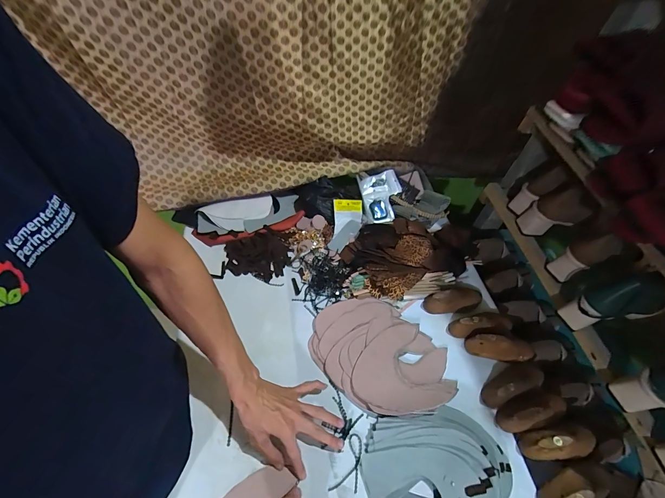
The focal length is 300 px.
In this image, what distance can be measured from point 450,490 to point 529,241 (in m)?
0.514

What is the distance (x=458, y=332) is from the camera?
2.125ft

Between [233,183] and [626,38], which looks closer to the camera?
[626,38]

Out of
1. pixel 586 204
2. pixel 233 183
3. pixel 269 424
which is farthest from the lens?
pixel 233 183

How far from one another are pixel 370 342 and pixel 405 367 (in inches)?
3.26

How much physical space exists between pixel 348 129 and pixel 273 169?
0.755 feet

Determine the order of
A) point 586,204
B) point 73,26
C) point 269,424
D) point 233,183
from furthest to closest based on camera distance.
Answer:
point 233,183 > point 586,204 > point 73,26 > point 269,424

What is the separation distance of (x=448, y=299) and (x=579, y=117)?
15.40 inches

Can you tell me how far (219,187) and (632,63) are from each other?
0.887 meters

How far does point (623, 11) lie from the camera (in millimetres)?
488

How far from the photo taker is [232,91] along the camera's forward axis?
0.643 meters

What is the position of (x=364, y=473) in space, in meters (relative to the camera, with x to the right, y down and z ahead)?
(0.052, 0.363, 0.492)

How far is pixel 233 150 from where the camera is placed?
0.795 m

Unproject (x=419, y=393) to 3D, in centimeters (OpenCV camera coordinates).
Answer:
(16.0, 26.6, 55.9)

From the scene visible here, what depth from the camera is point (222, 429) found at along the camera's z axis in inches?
20.20

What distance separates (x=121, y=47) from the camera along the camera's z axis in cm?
56.4

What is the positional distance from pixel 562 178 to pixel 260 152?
2.339 ft

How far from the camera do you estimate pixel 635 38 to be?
0.509 meters

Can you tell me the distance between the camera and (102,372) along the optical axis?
249 millimetres

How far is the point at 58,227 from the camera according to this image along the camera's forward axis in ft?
0.676

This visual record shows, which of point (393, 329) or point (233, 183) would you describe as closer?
point (393, 329)

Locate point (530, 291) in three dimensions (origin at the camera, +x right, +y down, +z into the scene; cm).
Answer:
(57.9, 12.4, 89.2)
